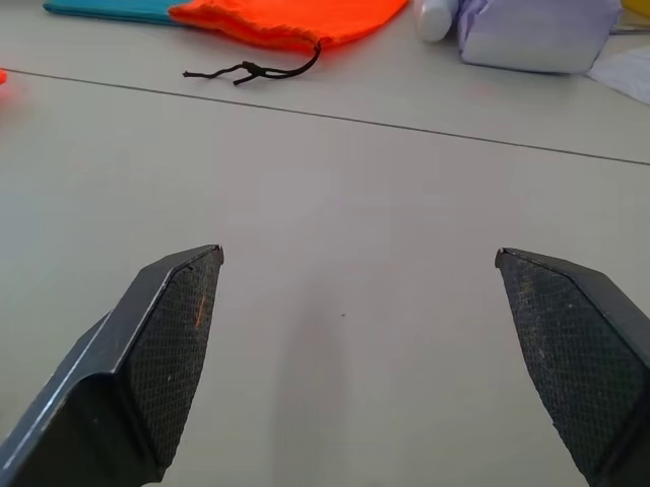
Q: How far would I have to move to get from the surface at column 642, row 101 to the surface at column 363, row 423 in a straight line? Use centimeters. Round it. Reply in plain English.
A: Best guess: 32 cm.
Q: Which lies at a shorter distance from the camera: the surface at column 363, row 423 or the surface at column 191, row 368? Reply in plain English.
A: The surface at column 191, row 368 is nearer.
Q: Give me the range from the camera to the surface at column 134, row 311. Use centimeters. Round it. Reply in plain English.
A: About 6 cm.
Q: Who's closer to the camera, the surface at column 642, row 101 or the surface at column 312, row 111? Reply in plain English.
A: Closer: the surface at column 312, row 111
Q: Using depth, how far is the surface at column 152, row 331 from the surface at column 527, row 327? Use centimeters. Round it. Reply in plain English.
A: They're about 8 cm apart.
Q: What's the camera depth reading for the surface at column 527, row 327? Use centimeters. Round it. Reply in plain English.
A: About 9 cm.
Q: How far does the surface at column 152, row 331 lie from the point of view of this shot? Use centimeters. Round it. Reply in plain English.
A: 6 cm, roughly.
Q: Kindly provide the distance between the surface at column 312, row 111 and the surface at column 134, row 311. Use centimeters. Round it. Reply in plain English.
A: Close to 21 cm.
